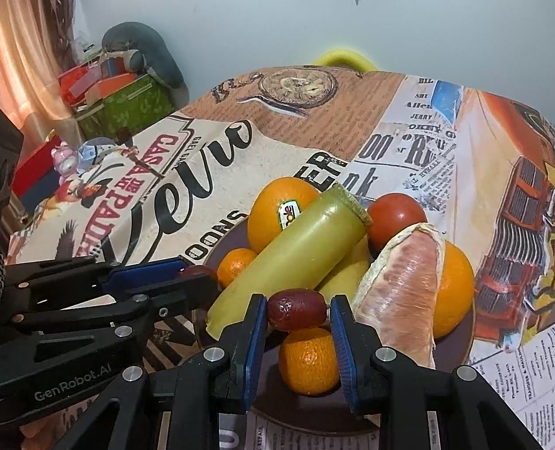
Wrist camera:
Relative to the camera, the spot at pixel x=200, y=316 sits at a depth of 15.9cm.
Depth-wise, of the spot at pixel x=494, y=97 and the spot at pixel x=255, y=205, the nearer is the spot at pixel x=255, y=205.
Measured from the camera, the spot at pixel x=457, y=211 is 20.5cm away.
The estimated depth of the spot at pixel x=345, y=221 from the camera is 13.9cm.
